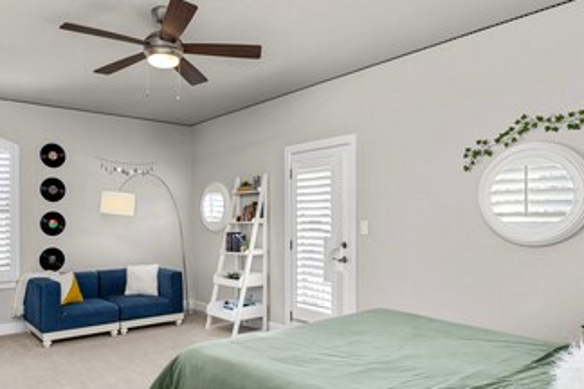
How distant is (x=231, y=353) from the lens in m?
1.94

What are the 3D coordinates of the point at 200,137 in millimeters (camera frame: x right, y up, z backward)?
(-1281, 758, -6532)

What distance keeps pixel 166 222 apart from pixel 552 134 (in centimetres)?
464

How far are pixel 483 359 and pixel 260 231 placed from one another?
3642 millimetres

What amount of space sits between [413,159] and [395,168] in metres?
0.18

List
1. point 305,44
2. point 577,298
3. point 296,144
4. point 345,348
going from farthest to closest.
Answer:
point 296,144 → point 305,44 → point 577,298 → point 345,348

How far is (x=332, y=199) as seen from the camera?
470 cm

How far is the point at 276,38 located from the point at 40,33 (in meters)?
1.73

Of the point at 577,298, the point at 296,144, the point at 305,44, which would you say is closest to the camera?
the point at 577,298

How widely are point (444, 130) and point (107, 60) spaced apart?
9.22ft

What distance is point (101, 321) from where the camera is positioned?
4803 millimetres

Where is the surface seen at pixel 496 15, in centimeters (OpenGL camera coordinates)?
(134, 119, -349)

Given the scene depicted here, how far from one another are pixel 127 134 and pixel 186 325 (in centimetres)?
254

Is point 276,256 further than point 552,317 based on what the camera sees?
Yes

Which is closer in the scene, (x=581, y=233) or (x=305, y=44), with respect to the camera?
(x=581, y=233)

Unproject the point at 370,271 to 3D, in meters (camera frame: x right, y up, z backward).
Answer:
(0.67, -0.70, -4.34)

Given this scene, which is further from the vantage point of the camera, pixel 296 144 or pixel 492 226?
pixel 296 144

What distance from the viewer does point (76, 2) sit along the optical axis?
2.96 metres

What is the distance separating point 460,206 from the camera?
377 centimetres

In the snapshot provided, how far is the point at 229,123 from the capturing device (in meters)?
6.03

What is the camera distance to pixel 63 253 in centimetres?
543

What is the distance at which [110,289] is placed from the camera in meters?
5.41

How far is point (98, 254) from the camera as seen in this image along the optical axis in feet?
18.8
